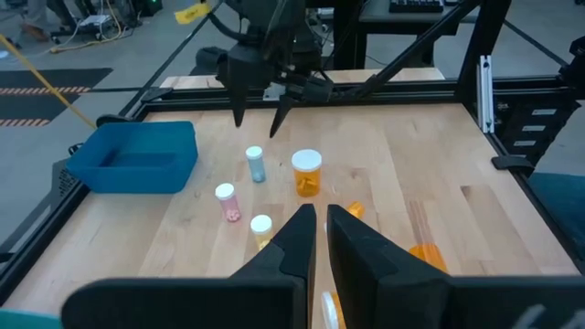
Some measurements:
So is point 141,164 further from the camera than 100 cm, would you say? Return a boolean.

False

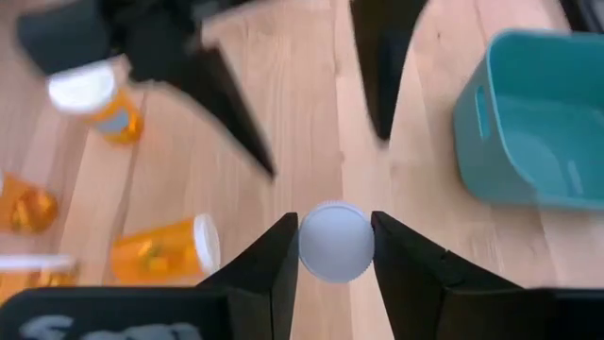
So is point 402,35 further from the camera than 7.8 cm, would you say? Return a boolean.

True

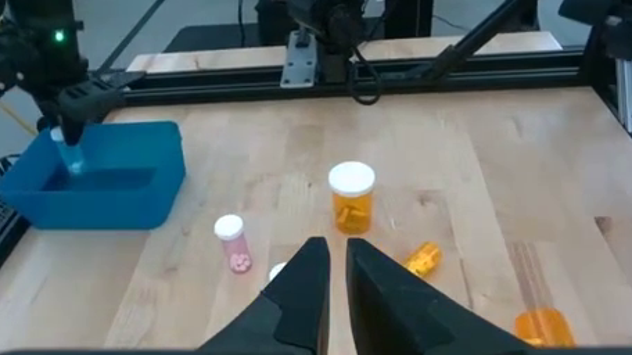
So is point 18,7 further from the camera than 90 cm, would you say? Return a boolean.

False

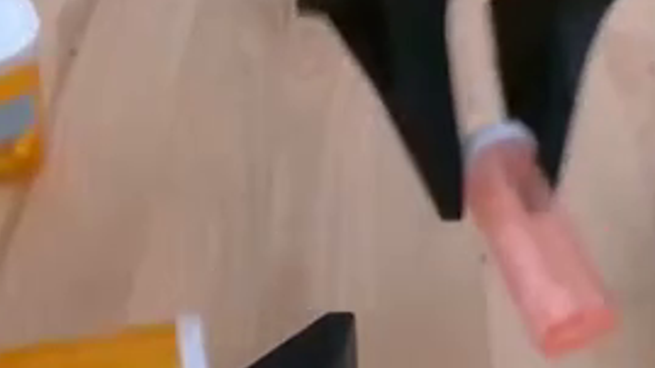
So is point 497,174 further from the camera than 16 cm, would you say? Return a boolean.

True

